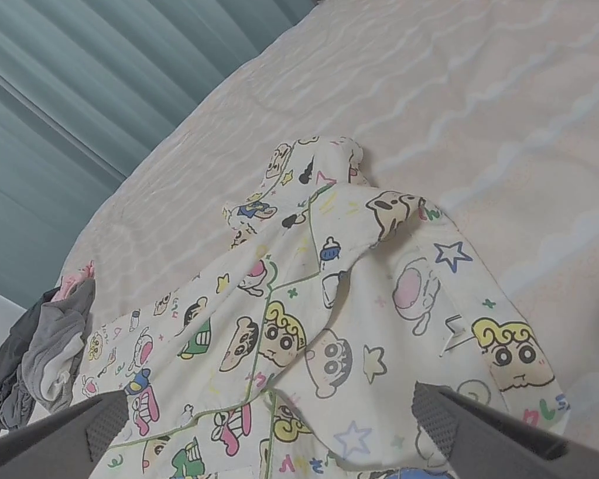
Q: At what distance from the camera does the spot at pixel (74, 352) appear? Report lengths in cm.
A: Around 46.4 cm
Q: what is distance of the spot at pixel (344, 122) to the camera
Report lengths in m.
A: Around 0.373 m
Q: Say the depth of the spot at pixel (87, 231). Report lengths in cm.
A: Around 120.7 cm
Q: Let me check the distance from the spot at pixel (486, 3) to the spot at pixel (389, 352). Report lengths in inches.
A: Around 19.4 in
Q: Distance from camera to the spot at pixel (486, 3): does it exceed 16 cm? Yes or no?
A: Yes
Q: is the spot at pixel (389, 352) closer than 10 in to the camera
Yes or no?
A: Yes
